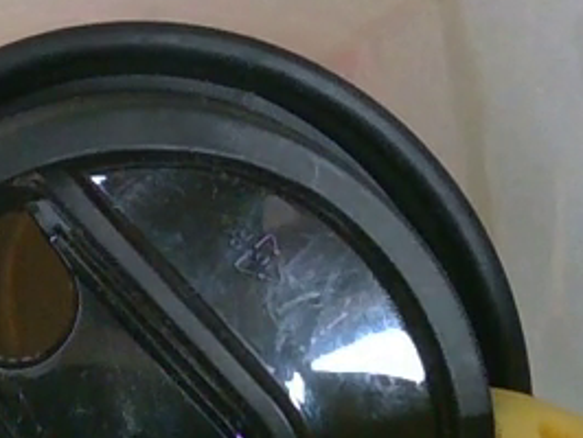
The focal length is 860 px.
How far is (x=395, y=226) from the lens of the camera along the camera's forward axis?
0.085 metres

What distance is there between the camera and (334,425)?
0.087m

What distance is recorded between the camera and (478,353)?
89mm

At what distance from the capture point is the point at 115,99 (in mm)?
79

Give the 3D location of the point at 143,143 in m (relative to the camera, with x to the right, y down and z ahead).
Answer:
(-0.014, -0.007, 0.079)

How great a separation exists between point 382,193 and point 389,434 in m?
0.023

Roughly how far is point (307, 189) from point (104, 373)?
2.6 centimetres

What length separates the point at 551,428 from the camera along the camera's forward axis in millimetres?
91

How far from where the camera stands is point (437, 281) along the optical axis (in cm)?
8.6

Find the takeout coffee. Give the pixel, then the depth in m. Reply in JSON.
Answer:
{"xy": [145, 364], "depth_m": 0.084}

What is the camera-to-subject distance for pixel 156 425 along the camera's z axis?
3.32 inches

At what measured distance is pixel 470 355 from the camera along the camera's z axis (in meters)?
0.087

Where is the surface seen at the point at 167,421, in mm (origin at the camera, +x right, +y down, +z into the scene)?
(-12, 19, 84)

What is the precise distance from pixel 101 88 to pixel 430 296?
0.039 metres

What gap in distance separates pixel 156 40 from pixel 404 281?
34 mm
